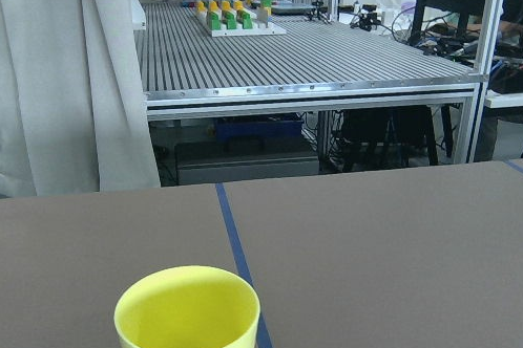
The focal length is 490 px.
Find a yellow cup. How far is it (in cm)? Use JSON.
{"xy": [185, 320], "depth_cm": 30.2}
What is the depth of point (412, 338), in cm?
36.5
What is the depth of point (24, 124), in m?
1.010
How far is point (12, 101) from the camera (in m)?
1.024
